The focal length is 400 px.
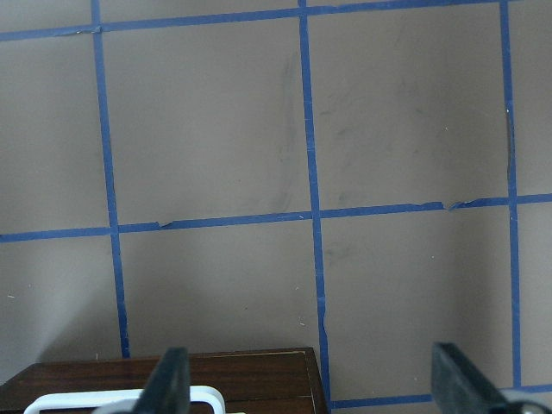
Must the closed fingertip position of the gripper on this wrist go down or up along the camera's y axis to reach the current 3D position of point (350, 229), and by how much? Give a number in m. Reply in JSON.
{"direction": "up", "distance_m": 0.029}

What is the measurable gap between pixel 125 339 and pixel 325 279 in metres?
0.260

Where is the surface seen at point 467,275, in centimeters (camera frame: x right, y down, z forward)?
(23.0, 8.8, 49.1)

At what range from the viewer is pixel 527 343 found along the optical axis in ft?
1.630

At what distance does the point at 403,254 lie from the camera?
0.490 m

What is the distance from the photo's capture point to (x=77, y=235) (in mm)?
488

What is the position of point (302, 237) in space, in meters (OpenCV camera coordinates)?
(0.026, 0.041, 0.488)

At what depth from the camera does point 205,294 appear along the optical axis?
0.493 meters

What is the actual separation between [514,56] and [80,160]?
537 mm

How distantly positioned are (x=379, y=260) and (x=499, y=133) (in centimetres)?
21.1

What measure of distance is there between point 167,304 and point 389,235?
28.6 cm

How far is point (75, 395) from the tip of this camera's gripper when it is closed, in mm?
298

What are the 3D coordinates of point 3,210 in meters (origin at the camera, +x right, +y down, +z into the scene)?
(-0.341, 0.007, 0.486)

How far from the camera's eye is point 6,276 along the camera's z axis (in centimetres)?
49.2

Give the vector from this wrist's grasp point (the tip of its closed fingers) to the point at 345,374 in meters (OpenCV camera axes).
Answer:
(0.070, 0.153, 0.339)

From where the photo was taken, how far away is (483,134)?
0.481 metres

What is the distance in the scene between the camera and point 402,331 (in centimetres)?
49.6

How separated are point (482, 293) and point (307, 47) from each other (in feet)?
1.210

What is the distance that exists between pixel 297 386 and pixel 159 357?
0.189 m

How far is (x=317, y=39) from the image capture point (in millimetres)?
474

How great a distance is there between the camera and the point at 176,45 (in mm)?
474

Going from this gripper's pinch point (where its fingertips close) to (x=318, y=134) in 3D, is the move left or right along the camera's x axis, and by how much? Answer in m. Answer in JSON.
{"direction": "right", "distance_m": 0.035}
